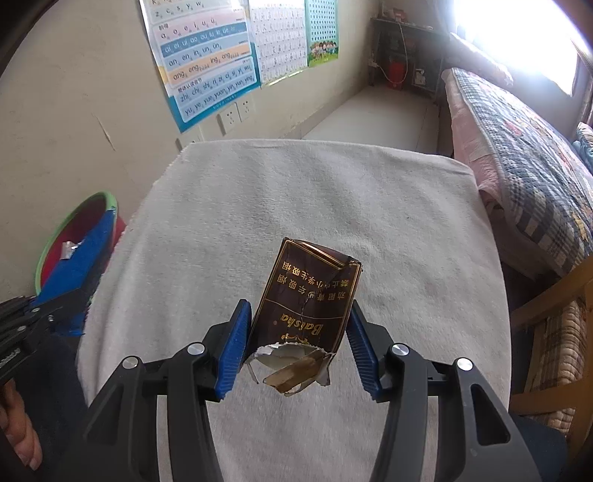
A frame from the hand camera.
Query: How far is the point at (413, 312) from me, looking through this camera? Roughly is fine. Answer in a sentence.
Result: Seen from the camera, the point at (413, 312) lies at a depth of 20 cm.
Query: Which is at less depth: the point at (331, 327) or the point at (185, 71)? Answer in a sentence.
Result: The point at (331, 327) and the point at (185, 71) differ in depth, and the closer of them is the point at (331, 327).
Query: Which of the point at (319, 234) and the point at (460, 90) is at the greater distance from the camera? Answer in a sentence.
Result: Between the point at (319, 234) and the point at (460, 90), the object deeper in the scene is the point at (460, 90).
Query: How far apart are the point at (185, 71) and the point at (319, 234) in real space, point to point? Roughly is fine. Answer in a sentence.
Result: In the real scene, the point at (185, 71) and the point at (319, 234) are separated by 61 cm, point to point.
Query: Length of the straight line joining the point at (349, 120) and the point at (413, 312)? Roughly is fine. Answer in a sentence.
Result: The actual distance between the point at (349, 120) and the point at (413, 312) is close to 138 cm.
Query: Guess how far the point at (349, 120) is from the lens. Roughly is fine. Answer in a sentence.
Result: The point at (349, 120) appears at a camera distance of 128 cm.
